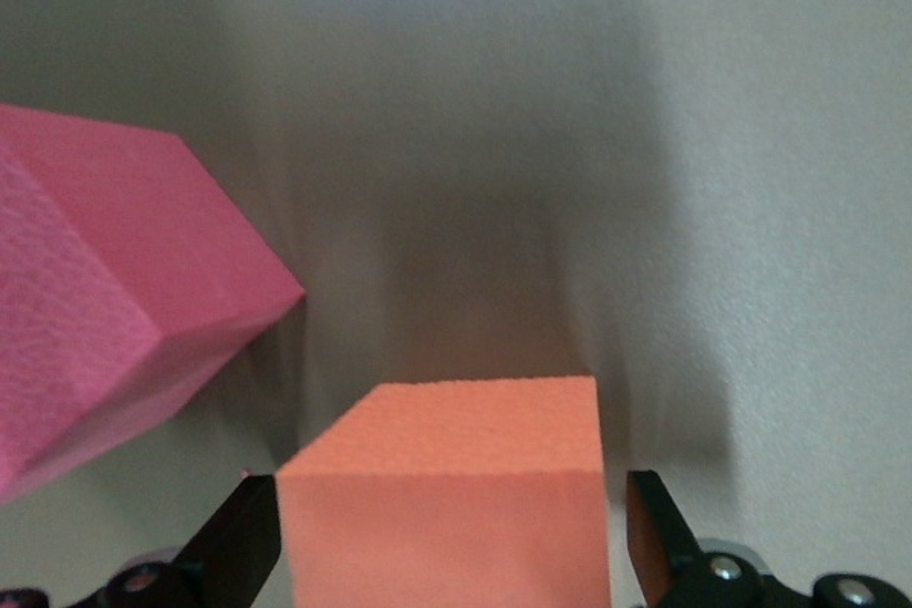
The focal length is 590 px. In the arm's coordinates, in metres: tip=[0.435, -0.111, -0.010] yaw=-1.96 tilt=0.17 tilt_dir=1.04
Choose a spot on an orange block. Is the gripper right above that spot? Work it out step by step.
Orange block: at (444, 501)
Where the gripper would land: (454, 481)
Gap right in the picture: about 0.012 m
Gap up in the picture: about 0.026 m (measured parallel to the ground, though from here the point appears below the landing spot)
Picture right, in the arm's axes = (cos(yaw), sin(yaw)) = (cos(-1.96), sin(-1.96)) = (-0.379, -0.925)
Picture up, in the arm's axes = (-sin(yaw), cos(yaw)) = (0.925, -0.379)
Move = gap right * picture right + gap up * picture up = 0.012 * (-0.379, -0.925) + 0.026 * (0.925, -0.379) = (0.020, -0.021) m
Target = tip + move = (0.435, -0.111) + (0.020, -0.021) = (0.455, -0.132) m
Length of the move = sqrt(0.020^2 + (-0.021)^2) = 0.029 m
Lined up (within 0.02 m)? 0.029 >= 0.02, so no
